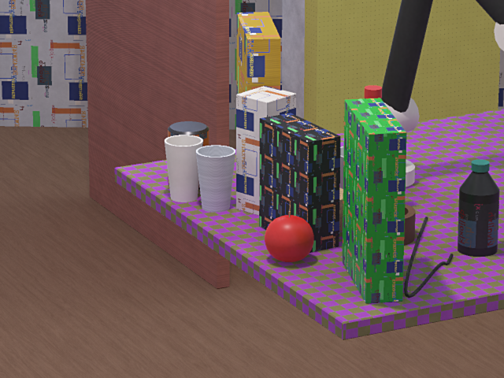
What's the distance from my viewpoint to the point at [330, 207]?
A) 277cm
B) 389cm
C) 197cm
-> B)
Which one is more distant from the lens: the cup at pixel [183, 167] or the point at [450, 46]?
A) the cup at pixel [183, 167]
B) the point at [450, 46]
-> B)
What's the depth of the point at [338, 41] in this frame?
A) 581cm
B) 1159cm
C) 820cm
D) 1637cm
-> A)
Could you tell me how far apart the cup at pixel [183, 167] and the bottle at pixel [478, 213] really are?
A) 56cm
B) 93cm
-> A)
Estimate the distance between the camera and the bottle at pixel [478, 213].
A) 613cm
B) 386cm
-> B)
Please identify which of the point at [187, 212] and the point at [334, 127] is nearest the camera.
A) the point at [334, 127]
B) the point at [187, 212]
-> B)
